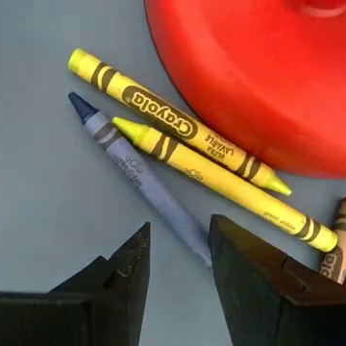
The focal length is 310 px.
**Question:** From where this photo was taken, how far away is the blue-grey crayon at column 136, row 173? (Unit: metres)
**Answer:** 0.106

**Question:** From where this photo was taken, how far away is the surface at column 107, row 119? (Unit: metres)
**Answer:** 0.106

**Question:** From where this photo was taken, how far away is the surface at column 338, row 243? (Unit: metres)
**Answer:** 0.118

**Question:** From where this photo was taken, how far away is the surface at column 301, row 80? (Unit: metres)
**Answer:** 0.095

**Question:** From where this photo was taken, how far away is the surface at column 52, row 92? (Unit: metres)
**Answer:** 0.106

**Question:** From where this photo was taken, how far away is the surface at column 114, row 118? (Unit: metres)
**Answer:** 0.106

